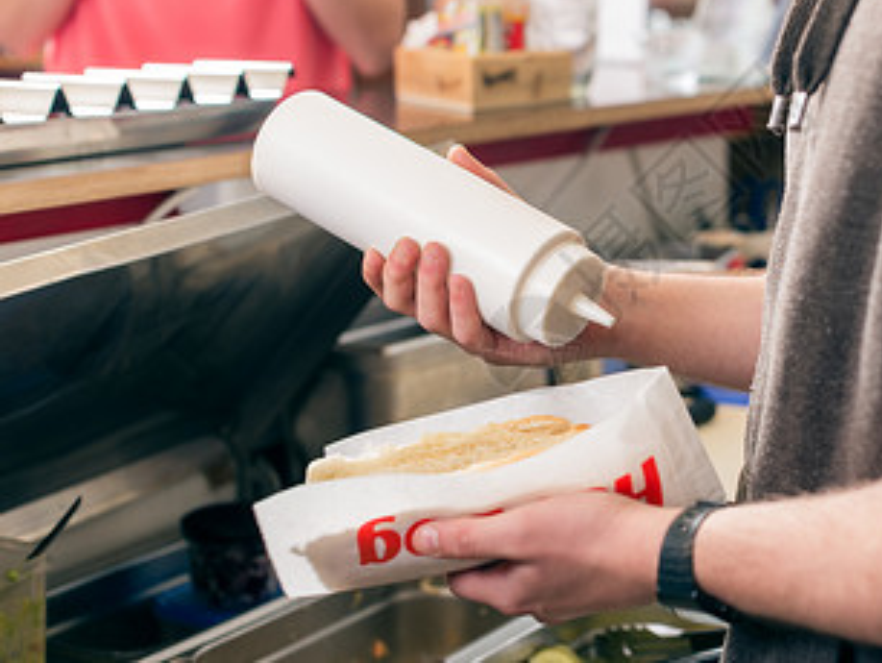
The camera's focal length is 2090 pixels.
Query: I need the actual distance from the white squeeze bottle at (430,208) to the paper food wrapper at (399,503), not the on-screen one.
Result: 16.7 centimetres.
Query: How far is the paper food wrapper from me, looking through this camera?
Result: 108.9 centimetres.
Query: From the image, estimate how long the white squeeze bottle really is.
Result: 22.3 centimetres.
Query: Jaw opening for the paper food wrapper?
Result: 8.2 centimetres.
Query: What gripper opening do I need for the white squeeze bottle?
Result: 6.4 centimetres.
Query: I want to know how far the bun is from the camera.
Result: 117.0 centimetres.
